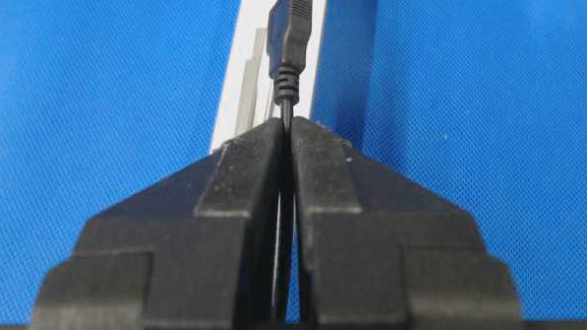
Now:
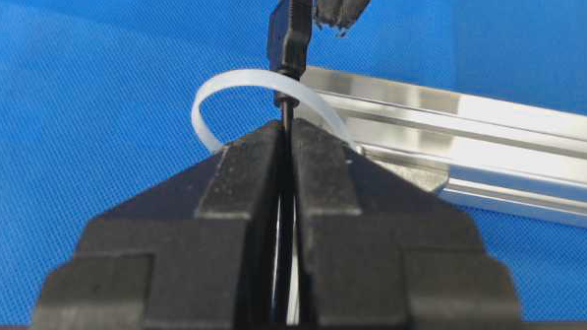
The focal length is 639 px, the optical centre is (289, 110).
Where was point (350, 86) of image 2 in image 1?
out of view
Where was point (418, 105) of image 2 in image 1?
out of view
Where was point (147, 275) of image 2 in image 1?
on the gripper
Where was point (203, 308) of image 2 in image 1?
on the gripper
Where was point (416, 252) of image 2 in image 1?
on the gripper
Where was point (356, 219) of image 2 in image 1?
on the gripper
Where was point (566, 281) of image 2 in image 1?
out of view
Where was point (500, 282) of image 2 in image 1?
on the gripper
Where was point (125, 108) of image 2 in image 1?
out of view
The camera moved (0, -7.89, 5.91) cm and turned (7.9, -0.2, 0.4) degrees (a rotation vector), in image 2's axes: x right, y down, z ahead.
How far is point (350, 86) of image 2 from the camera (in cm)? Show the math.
Same point in image 1: out of view, so can't triangulate
Depth ≈ 21.5 cm
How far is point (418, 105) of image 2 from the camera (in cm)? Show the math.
Same point in image 1: out of view, so can't triangulate
Depth ≈ 21.3 cm
